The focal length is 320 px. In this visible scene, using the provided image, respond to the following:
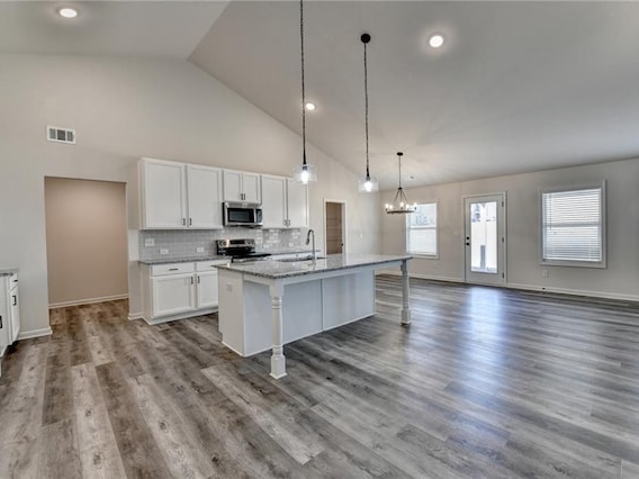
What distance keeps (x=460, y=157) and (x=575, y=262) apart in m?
2.77

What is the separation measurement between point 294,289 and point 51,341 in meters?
2.99

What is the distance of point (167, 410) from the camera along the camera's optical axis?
2.29 m

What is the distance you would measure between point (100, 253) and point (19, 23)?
12.6ft

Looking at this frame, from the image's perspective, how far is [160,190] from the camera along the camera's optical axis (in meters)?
4.61

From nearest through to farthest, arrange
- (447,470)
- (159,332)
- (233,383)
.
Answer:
(447,470) → (233,383) → (159,332)

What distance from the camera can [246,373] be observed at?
9.43ft

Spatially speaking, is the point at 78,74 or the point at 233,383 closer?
the point at 233,383

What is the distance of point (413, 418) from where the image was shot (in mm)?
2163

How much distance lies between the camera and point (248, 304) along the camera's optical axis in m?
3.21

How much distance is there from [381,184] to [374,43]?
4.63 m

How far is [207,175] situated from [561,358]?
5.00m

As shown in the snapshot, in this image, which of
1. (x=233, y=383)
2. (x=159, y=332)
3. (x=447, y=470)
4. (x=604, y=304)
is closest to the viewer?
(x=447, y=470)

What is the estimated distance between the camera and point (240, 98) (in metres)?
5.87

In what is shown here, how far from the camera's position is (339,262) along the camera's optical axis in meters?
3.56

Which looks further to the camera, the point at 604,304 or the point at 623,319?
the point at 604,304

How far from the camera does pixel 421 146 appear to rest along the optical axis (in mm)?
5966

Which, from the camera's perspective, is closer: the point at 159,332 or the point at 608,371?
the point at 608,371

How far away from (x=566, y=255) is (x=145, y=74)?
305 inches

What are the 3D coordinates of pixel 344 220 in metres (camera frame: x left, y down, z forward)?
(-0.62, -0.46, 7.98)

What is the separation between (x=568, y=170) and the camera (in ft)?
19.4

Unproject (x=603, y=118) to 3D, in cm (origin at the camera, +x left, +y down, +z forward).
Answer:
(-379, -161, 434)

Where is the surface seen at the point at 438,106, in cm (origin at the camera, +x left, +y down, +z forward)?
(-173, -195, 473)
